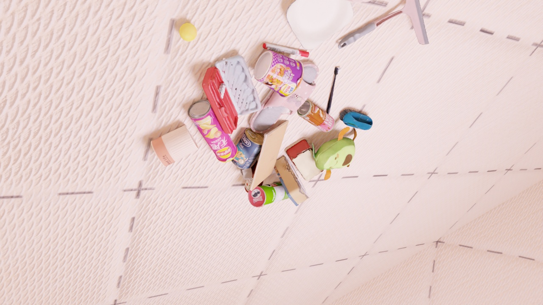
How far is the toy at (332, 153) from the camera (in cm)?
136.9
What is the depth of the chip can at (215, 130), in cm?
112.0
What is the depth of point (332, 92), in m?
1.23
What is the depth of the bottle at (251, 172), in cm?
133.4
